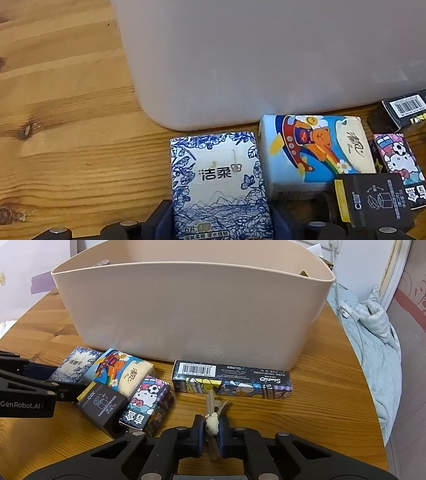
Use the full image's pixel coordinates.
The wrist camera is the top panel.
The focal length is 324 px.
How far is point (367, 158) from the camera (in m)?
0.173
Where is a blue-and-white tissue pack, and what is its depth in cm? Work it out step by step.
Location: (220, 191)
Opposite edges: (172, 199), (264, 190)
Size in pixels = √((264 - 172)² + (199 - 190)²) = 92 px
True size ≈ 4.3 cm
Distance = focal length × true size / size in pixels = 324 × 4.3 / 92 = 15.1 cm
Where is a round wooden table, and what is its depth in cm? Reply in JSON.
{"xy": [8, 108], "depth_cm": 21.1}
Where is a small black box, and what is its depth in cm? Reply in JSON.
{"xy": [371, 203], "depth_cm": 14.4}
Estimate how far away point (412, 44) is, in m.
0.166
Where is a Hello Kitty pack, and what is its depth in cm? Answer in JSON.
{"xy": [399, 163], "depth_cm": 16.9}
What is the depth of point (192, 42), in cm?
13.6
